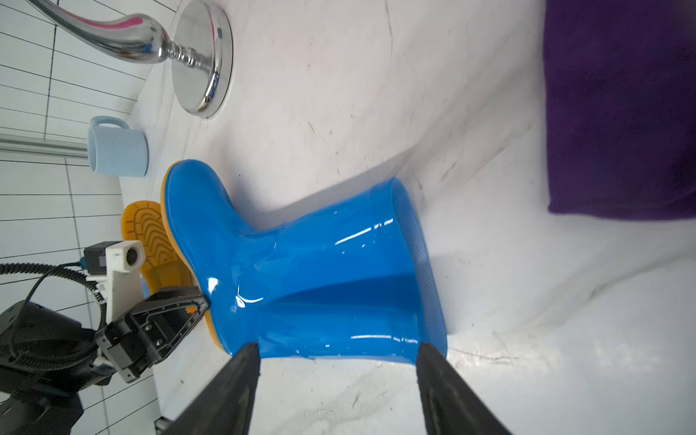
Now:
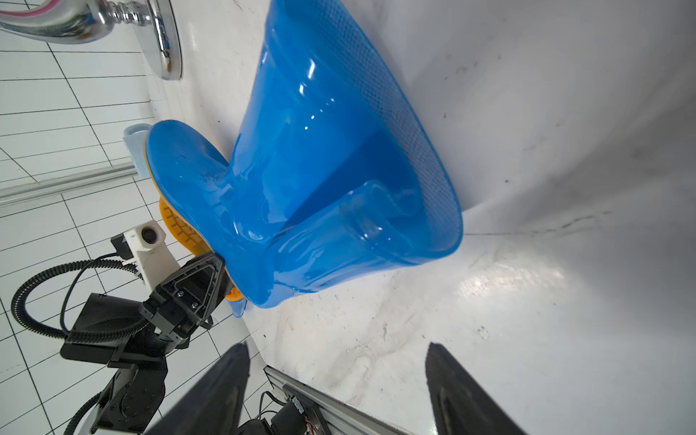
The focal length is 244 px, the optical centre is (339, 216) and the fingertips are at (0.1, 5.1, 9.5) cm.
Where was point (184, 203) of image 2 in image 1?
[190, 242]
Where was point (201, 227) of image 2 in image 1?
[197, 269]
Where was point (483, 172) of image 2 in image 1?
[462, 317]
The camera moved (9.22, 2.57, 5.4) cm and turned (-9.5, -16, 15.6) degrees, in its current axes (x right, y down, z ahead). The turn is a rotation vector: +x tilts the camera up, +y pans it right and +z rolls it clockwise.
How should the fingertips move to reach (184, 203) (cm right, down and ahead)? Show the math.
Match in image 1: (190, 242)
Lens distortion: small
Corrected for the turn = (190, 242) rotated by (9.5, 16, -15.6) degrees = (278, 227)
Shift in x = 278 - 184 = 94 px
Pixels from centre = 278 - 339 = -61 px
Depth = (focal length * move right - pixels from centre * move ahead) / shift = (244 * 9.22 - (-61) * 5.4) / 94 = (2249.68 - (-329.4)) / 94 = 2579.08 / 94 = 27.4 cm
Right of the camera = (x - centre x) * depth / focal length = (184 - 339) * 27.4 / 244 = -17.4 cm
Down from the camera = (y - centre y) * depth / focal length = (203 - 216) * 27.4 / 244 = -1.5 cm
From the fingertips = (right, down, depth) - fingertips = (-17.4, -1.5, 27.4) - (0.1, 5.1, 9.5) = (-17.5, -6.6, 17.9) cm
Would closing now pinch that exact spot? no
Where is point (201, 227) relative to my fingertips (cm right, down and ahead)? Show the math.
Match in image 1: (197, 269)
Lens distortion: small
Corrected for the turn = (197, 269) rotated by (9.5, 16, -15.6) degrees = (291, 248)
Shift in x = 291 - 201 = 90 px
Pixels from centre = 291 - 339 = -48 px
Depth = (focal length * move right - pixels from centre * move ahead) / shift = (244 * 9.22 - (-48) * 5.4) / 90 = (2249.68 - (-259.2)) / 90 = 2508.88 / 90 = 27.9 cm
Right of the camera = (x - centre x) * depth / focal length = (201 - 339) * 27.9 / 244 = -15.8 cm
Down from the camera = (y - centre y) * depth / focal length = (227 - 216) * 27.9 / 244 = 1.3 cm
From the fingertips = (right, down, depth) - fingertips = (-15.8, 1.3, 27.9) - (0.1, 5.1, 9.5) = (-15.9, -3.8, 18.4) cm
Would closing now pinch that exact spot? no
